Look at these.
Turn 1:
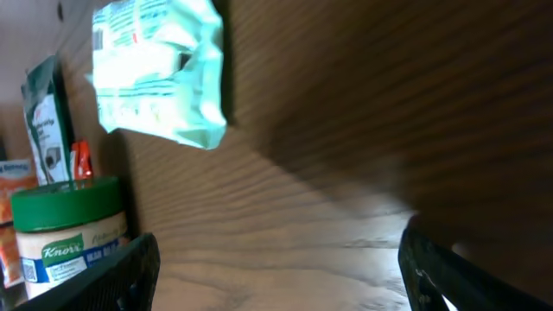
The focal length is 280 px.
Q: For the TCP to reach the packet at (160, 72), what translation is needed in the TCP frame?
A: 5.5 cm to the left, 5.1 cm up and 6.6 cm forward
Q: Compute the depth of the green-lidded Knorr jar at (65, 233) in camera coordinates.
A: around 18.0 cm
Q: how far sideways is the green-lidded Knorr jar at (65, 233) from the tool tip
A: 13.6 cm to the left
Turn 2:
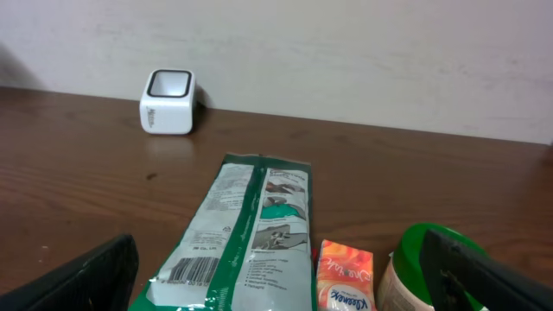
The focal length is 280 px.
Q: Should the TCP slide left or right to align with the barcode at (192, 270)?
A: left
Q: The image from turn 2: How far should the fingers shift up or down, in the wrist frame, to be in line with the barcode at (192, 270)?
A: 11.5 cm down
